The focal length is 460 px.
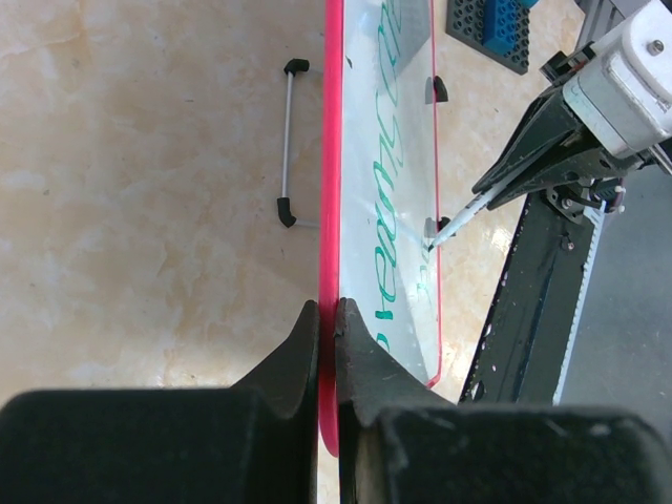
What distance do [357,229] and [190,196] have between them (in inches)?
8.94

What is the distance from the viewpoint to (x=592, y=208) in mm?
590

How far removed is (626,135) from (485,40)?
412 millimetres

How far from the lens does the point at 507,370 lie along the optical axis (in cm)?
48.5

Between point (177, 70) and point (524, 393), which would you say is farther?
point (524, 393)

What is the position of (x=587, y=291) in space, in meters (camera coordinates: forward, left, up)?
(0.569, -0.315, -0.049)

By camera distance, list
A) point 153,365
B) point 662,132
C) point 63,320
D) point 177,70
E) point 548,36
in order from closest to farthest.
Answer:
point 662,132 → point 63,320 → point 153,365 → point 177,70 → point 548,36

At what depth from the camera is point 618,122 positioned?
18.6cm

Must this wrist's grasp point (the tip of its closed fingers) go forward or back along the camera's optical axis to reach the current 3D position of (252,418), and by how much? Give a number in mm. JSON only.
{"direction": "back", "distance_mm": 116}

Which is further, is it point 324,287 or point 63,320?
point 63,320

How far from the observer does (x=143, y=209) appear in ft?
1.106

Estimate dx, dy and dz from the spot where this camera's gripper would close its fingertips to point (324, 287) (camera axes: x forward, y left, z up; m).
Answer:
(-0.011, 0.002, 0.009)

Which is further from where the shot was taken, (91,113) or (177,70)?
(177,70)

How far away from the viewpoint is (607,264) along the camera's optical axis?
598 millimetres

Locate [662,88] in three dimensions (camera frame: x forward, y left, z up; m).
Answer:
(0.175, -0.126, 0.063)

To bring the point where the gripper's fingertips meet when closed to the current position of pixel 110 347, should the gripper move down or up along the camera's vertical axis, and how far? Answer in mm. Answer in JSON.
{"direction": "down", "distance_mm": 47}

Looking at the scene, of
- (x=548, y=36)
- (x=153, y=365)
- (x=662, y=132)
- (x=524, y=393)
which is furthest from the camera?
(x=548, y=36)

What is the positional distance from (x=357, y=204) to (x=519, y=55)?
1.696ft

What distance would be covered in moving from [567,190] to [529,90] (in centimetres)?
13.9

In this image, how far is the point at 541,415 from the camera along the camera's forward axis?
33 mm

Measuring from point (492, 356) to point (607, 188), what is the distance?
317 mm

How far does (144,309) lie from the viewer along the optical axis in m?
0.327

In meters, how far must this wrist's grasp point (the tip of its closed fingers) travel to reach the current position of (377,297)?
0.045

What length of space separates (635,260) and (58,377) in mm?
692

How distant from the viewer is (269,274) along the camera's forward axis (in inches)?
14.83

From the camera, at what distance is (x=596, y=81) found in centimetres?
18.2

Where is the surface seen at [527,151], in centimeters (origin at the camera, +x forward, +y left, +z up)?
(29.0, -12.2, 6.4)
